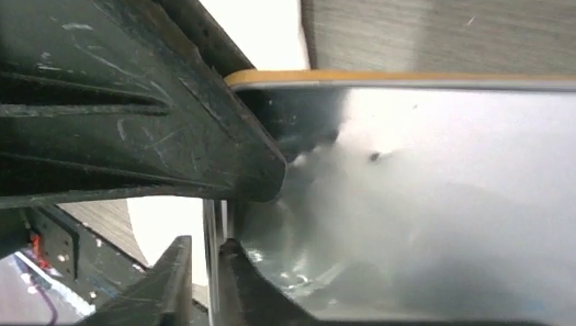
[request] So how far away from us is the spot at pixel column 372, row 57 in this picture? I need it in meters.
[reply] 0.262 meters
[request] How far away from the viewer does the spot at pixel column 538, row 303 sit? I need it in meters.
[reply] 0.155 meters
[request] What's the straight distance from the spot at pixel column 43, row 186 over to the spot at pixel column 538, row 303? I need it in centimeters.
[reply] 14.6 centimeters
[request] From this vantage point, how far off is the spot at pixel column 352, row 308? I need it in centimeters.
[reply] 15.4 centimeters
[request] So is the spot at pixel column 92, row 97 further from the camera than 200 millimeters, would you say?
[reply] no
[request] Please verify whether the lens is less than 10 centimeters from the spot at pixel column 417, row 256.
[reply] no
